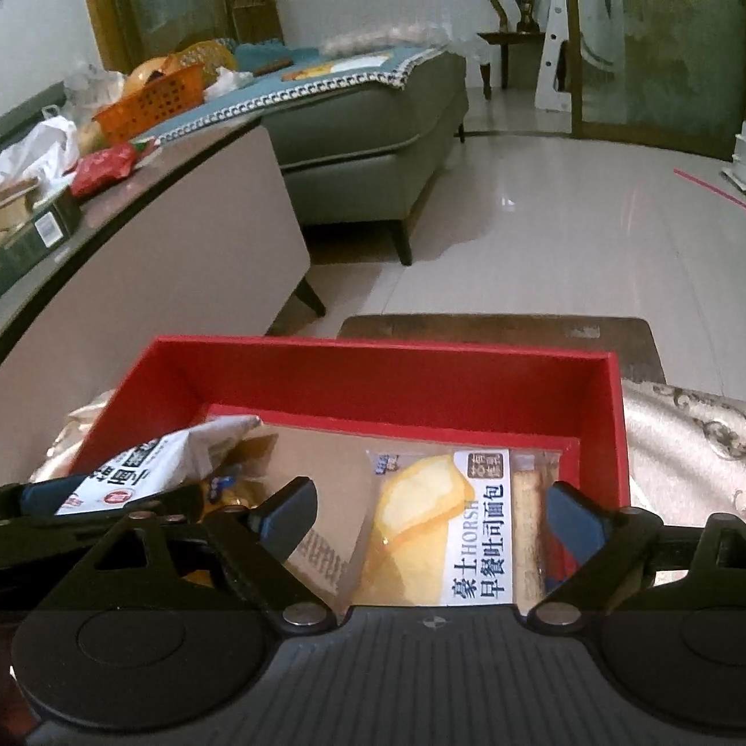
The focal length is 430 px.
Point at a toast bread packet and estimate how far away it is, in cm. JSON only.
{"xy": [463, 528], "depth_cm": 17.8}
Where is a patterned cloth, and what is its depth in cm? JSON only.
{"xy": [739, 459], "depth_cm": 21.0}
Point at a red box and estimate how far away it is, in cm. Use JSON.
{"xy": [343, 373], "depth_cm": 22.9}
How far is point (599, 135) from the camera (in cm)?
132.8
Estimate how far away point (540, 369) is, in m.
0.200
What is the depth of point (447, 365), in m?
0.210
